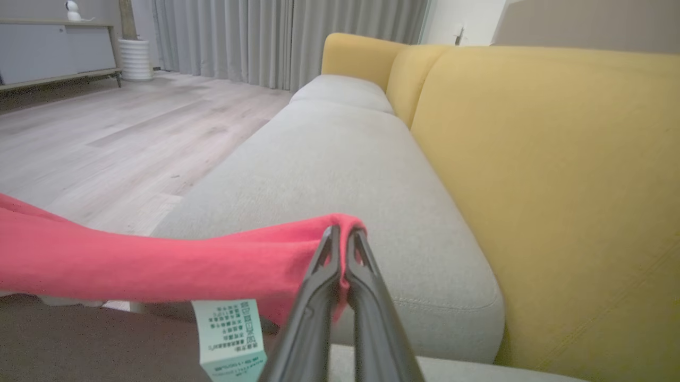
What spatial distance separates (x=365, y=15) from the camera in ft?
9.129

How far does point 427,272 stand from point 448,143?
0.541m

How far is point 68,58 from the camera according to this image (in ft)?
5.766

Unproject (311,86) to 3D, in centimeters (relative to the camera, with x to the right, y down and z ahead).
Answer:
(-18.3, -78.5, 162.6)

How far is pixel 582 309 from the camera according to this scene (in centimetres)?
32.1

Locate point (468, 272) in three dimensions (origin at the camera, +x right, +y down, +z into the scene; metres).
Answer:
(0.194, 0.092, 0.395)

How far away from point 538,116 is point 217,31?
3.601 metres

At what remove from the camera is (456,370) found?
26.3cm

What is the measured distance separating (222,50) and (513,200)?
3.641 meters

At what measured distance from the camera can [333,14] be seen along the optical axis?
2.787 m

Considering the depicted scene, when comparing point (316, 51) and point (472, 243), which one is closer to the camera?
point (472, 243)

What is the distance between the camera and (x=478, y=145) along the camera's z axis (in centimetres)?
61.2

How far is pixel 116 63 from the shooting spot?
2193 millimetres

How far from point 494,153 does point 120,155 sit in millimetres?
1570

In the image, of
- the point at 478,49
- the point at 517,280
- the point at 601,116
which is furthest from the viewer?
the point at 478,49

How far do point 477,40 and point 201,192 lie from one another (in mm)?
1662

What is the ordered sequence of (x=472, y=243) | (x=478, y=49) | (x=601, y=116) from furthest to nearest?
(x=478, y=49) → (x=472, y=243) → (x=601, y=116)

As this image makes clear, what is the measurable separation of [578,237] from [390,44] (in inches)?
93.17

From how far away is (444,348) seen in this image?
1.151 feet

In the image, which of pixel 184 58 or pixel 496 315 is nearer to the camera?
pixel 496 315

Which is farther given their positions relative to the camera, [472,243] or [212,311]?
[472,243]

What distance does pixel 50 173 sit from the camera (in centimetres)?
103.7

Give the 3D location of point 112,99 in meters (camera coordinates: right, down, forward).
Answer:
(-1.761, -0.870, 1.953)
